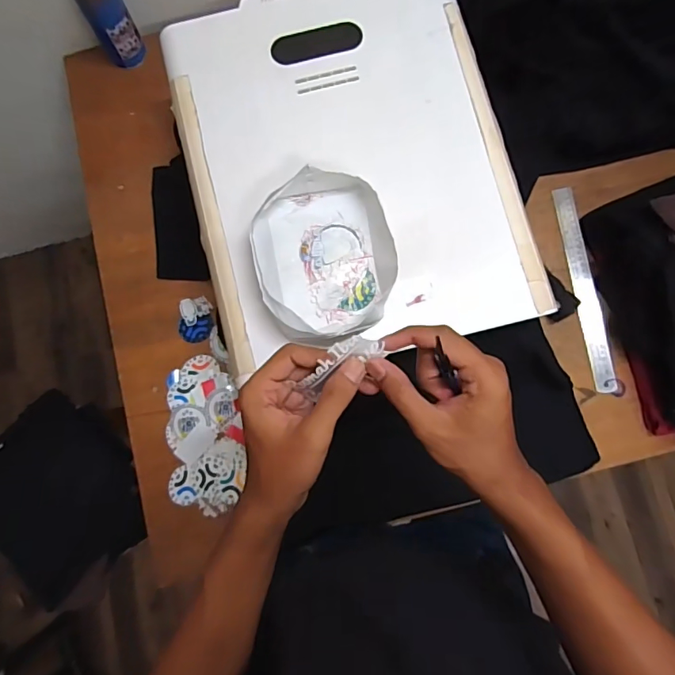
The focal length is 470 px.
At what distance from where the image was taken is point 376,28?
618 millimetres

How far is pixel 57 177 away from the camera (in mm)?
1612

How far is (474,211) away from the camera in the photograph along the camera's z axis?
591 millimetres

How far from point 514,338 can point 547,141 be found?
1.063 feet

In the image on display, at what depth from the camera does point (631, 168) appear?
2.626ft

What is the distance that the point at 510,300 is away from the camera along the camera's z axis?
57.8cm

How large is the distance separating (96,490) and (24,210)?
1.143m

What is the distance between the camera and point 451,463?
0.345 metres

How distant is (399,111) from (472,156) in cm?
11.0

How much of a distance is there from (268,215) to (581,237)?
0.497 meters

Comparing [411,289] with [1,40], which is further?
[1,40]

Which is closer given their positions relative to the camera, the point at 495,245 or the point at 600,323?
the point at 495,245

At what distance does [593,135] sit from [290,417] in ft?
2.192

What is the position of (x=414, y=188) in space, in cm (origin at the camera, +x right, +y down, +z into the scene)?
(9.6, -18.6, 58.8)

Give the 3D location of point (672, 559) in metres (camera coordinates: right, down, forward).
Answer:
(0.974, 0.647, 1.451)

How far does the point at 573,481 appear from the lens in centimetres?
143.1

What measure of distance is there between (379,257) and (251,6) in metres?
0.395

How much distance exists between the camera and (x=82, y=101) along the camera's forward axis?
79.5 centimetres

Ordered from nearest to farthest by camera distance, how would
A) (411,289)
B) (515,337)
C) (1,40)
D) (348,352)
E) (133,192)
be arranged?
(348,352) → (411,289) → (515,337) → (133,192) → (1,40)

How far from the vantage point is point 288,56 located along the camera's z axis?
24.17 inches

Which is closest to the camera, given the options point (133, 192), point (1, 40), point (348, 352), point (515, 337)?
point (348, 352)

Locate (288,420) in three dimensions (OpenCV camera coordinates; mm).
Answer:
(-36, 60, 346)

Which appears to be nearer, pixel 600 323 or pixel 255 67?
pixel 255 67
